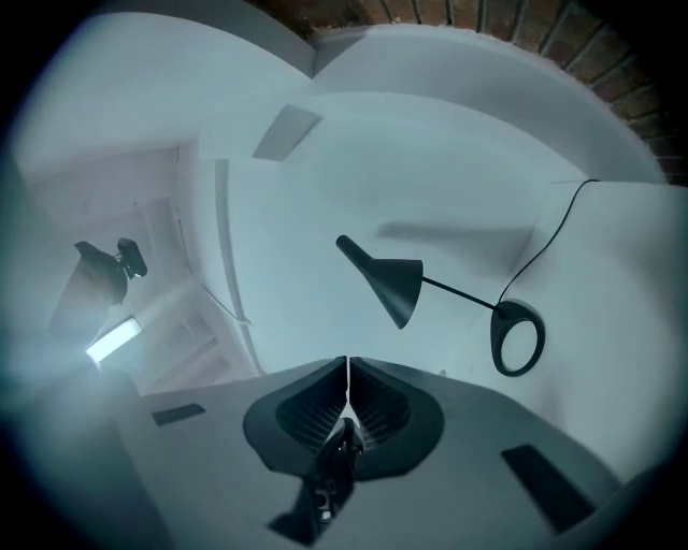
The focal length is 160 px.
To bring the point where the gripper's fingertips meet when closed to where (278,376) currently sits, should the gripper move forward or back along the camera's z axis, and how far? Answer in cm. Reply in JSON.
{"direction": "back", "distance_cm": 3.2}

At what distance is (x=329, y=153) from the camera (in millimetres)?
427

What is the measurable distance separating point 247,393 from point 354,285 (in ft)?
1.738

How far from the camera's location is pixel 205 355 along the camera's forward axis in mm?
2128

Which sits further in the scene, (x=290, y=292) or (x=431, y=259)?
(x=290, y=292)

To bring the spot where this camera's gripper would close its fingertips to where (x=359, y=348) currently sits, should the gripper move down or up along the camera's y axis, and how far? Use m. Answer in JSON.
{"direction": "down", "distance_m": 0.272}

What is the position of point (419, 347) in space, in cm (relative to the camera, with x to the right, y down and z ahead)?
(26.7, 26.5, 56.0)

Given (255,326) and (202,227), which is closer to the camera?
(202,227)

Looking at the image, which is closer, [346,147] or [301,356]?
[346,147]

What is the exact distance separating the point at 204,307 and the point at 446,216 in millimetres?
2593

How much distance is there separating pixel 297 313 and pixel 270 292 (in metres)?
0.207

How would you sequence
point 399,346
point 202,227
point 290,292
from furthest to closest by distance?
point 202,227
point 290,292
point 399,346

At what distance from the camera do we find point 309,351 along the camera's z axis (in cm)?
92.8

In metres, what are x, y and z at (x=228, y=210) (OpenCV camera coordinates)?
(-0.692, -0.389, 0.768)

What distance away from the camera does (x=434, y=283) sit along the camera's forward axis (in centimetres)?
35.3

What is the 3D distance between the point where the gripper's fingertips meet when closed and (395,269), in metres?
0.207

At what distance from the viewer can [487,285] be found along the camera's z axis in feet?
1.237

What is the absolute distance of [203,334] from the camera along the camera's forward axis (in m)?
2.015

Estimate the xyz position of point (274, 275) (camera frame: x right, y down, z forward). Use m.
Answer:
(-0.376, -0.011, 0.778)

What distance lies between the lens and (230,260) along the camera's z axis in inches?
36.62

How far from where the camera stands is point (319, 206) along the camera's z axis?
1.700ft

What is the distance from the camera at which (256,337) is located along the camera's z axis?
1289mm

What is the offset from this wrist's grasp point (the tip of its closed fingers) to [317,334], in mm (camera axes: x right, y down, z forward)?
(-156, 243, 702)

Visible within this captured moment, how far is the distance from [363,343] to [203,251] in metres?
1.365

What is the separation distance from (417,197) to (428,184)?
0.043m

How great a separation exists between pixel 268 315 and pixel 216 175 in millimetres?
878

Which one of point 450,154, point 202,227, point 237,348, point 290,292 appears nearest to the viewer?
point 450,154
